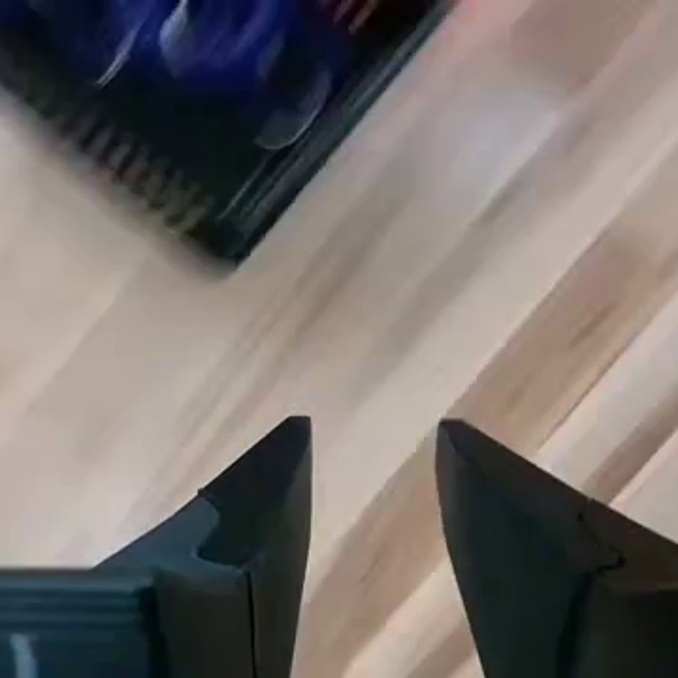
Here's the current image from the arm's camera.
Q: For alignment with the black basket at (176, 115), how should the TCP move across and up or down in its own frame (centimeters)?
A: It's 6.6 cm left and 5.8 cm up.
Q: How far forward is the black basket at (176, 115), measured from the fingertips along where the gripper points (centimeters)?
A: Something like 13.4 cm.
